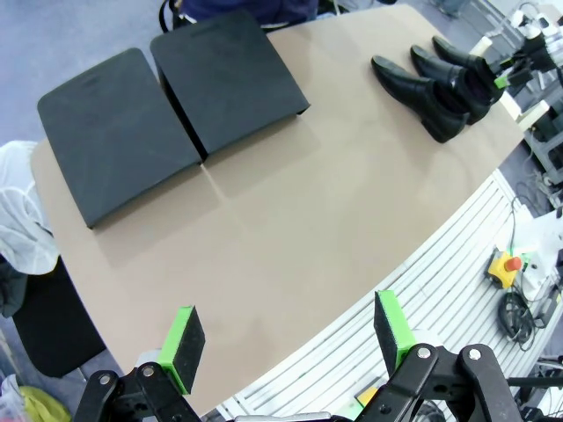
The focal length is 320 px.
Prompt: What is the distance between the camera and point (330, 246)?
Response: ~0.557 meters

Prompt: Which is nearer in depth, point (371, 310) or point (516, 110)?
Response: point (371, 310)

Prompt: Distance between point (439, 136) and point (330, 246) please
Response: ~0.381 meters

